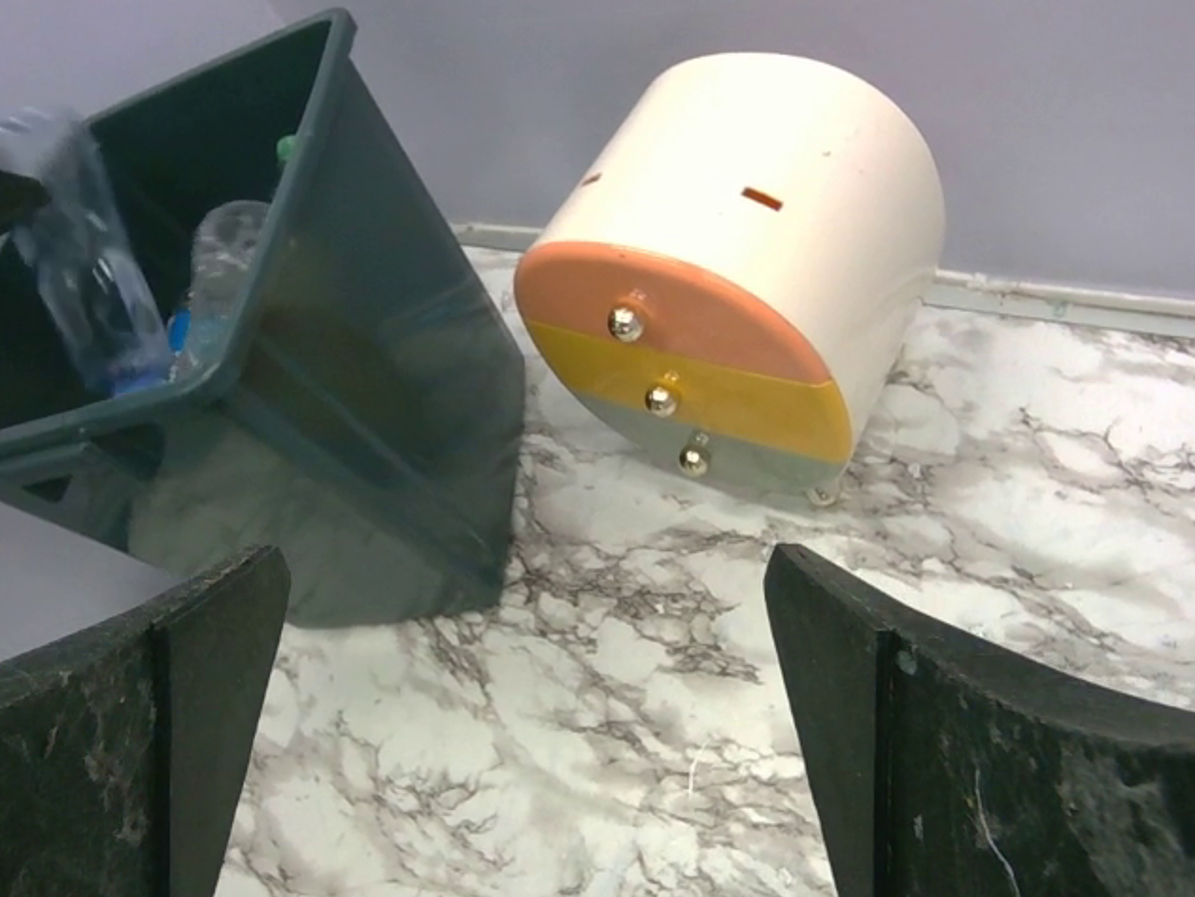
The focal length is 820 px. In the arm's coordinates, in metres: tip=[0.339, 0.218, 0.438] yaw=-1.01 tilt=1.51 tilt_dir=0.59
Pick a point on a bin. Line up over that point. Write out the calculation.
Bin: at (327, 452)
Where the gripper would land: (838, 890)
Gap right in the image ≈ -0.204 m
Gap up in the image ≈ 0.201 m
Image right, in the arm's axes = (cos(yaw), sin(yaw)) = (cos(-1.01), sin(-1.01)) = (0.532, -0.847)
Image up, in the arm's axes = (-sin(yaw), cos(yaw)) = (0.847, 0.532)
Move = gap right × image right + gap up × image up = -0.204 × (0.532, -0.847) + 0.201 × (0.847, 0.532) = (0.062, 0.280) m
New position = tip + move = (0.339, 0.218) + (0.062, 0.280) = (0.401, 0.498) m
Distance to move = √(0.062² + 0.280²) = 0.287 m
Already lined up (within 0.02 m)? 0.287 ≥ 0.02, so no
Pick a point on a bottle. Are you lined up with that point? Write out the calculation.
Bottle: at (227, 236)
Where the gripper would land: (838, 890)
Gap right in the image ≈ -0.225 m
Gap up in the image ≈ 0.297 m
Image right, in the arm's axes = (cos(yaw), sin(yaw)) = (cos(-1.01), sin(-1.01)) = (0.532, -0.847)
Image up, in the arm's axes = (-sin(yaw), cos(yaw)) = (0.847, 0.532)
Move = gap right × image right + gap up × image up = -0.225 × (0.532, -0.847) + 0.297 × (0.847, 0.532) = (0.132, 0.349) m
New position = tip + move = (0.339, 0.218) + (0.132, 0.349) = (0.471, 0.567) m
Distance to move = √(0.132² + 0.349²) = 0.373 m
Lined up (within 0.02 m)? 0.373 ≥ 0.02, so no
